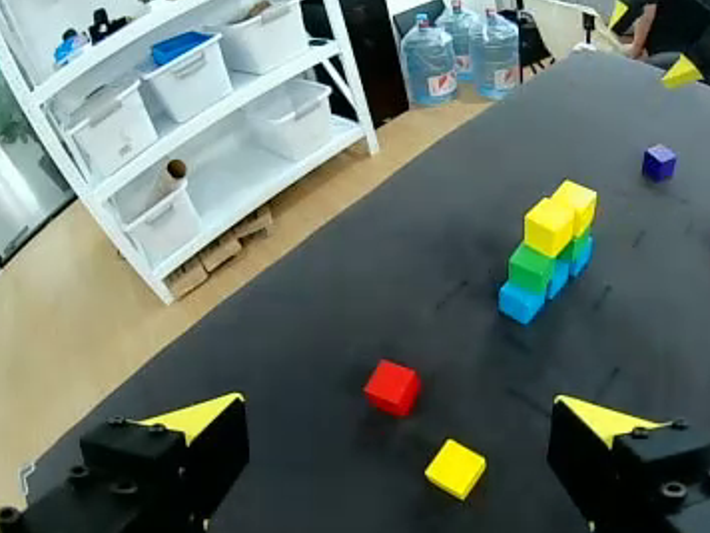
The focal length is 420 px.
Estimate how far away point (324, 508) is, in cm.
27.2
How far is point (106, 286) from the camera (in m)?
1.638
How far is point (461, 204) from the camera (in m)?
0.471
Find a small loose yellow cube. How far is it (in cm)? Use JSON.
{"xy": [455, 468], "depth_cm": 25.2}
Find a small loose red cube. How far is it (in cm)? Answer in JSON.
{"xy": [391, 386], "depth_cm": 30.6}
